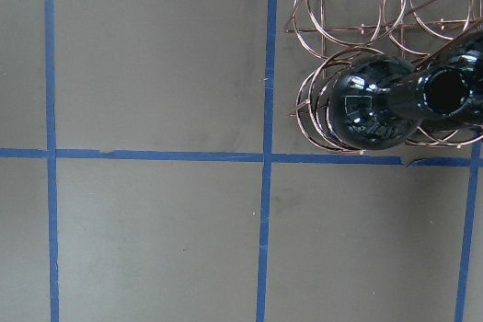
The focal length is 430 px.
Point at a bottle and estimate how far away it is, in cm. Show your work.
Pixel: (379, 102)
Edge pixels: (382, 55), (406, 138)
Apparent span = sqrt((406 - 382)^2 + (138 - 55)^2) = 86 px
Actual span ≈ 6.4 cm
Depth = focal length * actual span / apparent span = 430 * 6.4 / 86 = 32.0 cm
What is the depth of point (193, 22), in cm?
46.3
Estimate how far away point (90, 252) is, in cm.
49.7
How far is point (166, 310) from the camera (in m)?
0.507
